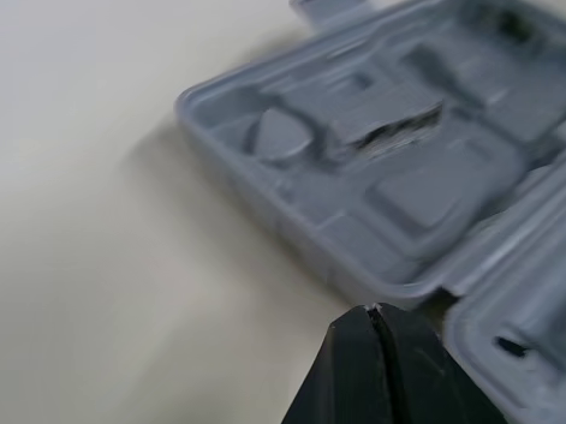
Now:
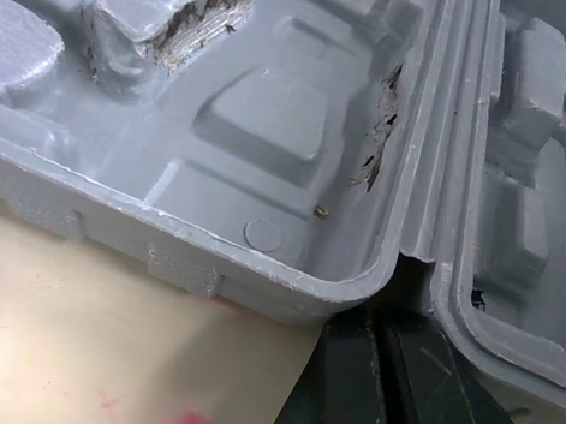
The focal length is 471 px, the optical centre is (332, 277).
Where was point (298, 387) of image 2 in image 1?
on the gripper
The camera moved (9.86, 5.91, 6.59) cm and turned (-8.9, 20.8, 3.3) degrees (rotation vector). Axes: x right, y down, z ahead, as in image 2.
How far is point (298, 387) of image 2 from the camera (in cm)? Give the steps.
Match in image 1: it moves with the camera, so can't triangulate
Estimated depth ≈ 7.7 cm
